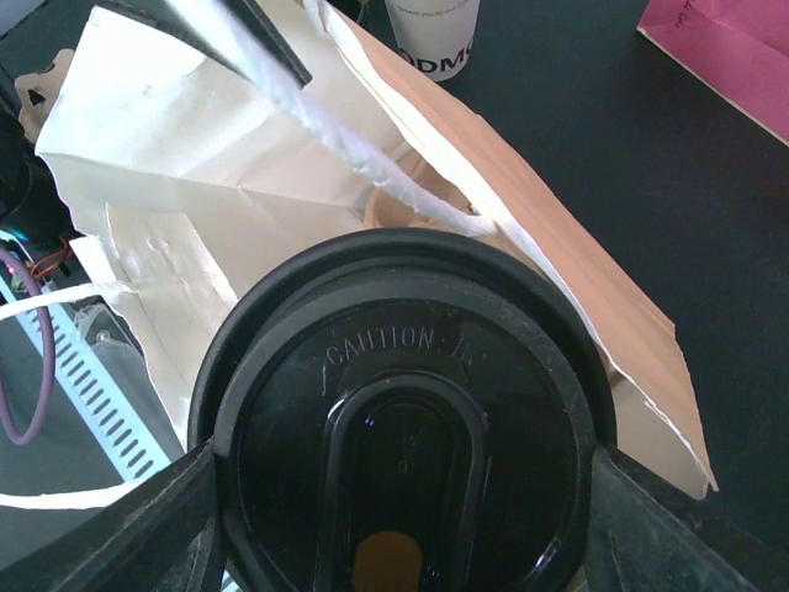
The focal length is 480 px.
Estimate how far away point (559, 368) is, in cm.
8.8
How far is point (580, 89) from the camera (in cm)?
42.0
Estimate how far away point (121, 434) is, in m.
0.397
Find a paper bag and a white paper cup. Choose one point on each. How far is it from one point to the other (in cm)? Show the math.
Paper bag: pixel (730, 42), depth ≈ 36.5 cm
White paper cup: pixel (434, 30), depth ≈ 37.5 cm
Gap across the image ≈ 22.6 cm
Depth gap = 37.5 - 36.5 = 1.0 cm
Total distance = √(gap across the image² + depth gap²) = √(22.6² + 1.0²) = 22.6 cm
